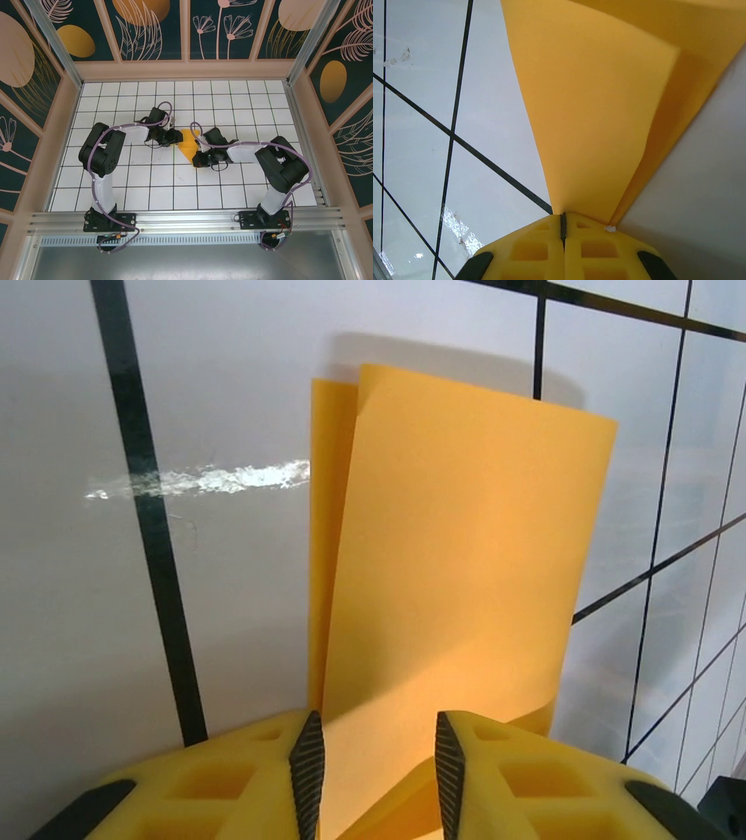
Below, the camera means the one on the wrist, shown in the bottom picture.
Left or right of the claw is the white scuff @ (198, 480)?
left
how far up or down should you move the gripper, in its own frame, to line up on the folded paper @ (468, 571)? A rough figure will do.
up: 2 cm
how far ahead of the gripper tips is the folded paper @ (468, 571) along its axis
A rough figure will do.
3 cm
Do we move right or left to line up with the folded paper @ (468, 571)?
right
